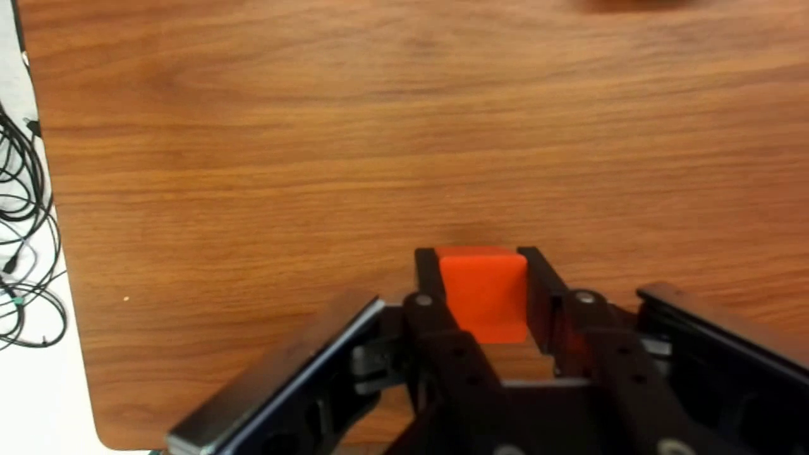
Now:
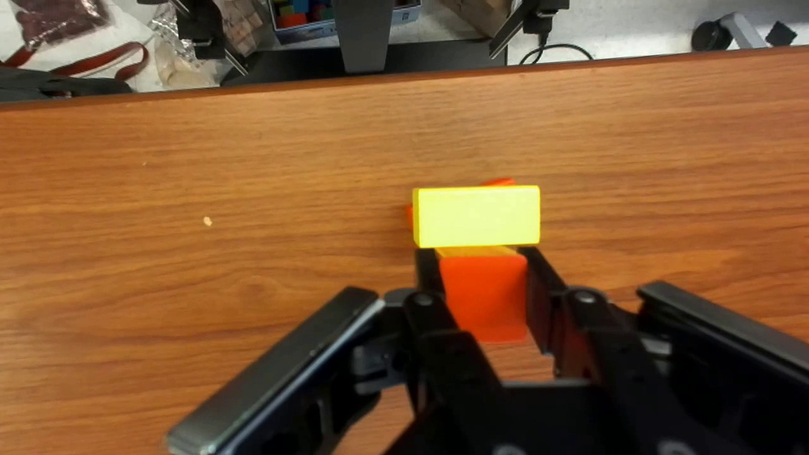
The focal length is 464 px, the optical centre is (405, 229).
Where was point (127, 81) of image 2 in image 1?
out of view
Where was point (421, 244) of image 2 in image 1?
moved
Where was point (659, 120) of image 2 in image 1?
out of view
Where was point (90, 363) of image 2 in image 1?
[237, 132]
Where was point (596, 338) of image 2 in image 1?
on the gripper
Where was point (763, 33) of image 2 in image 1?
out of view
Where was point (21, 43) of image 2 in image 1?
out of view
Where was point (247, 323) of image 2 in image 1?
[410, 91]
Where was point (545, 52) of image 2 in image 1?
out of view
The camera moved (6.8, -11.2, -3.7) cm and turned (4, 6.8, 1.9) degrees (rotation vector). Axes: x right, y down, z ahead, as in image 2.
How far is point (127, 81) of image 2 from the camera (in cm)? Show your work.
In image 1: out of view, so can't triangulate
Estimated depth ≈ 92.4 cm
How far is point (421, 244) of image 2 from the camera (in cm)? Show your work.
In image 1: it moved, so can't triangulate
Estimated depth ≈ 18.5 cm
